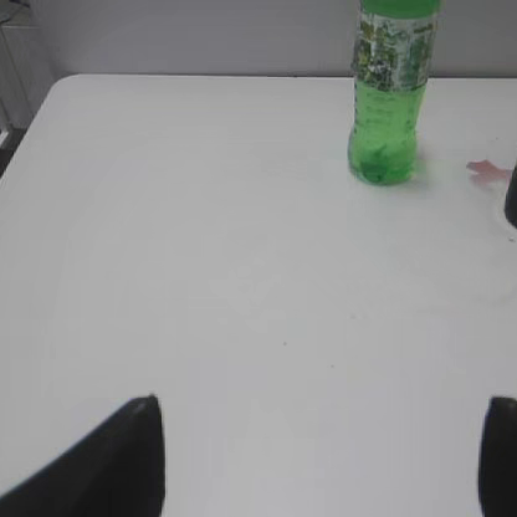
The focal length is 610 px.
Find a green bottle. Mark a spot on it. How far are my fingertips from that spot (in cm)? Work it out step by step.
Where the fingertips would meet: pixel (322, 445), depth ≈ 12.0 cm
Green bottle: pixel (384, 93), depth ≈ 51.3 cm
Ahead = object depth − fingertip depth = 51.3 − 12.0 = 39.3 cm
Right of the fingertips ≈ 6.0 cm
Down from the fingertips ≈ -18.9 cm
Distance = √(ahead² + right² + down²) = √(39.3² + 6.0² + (-18.9)²) = 44.0 cm
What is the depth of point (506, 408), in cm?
11.1
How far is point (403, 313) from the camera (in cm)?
47.5
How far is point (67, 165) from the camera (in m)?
0.601
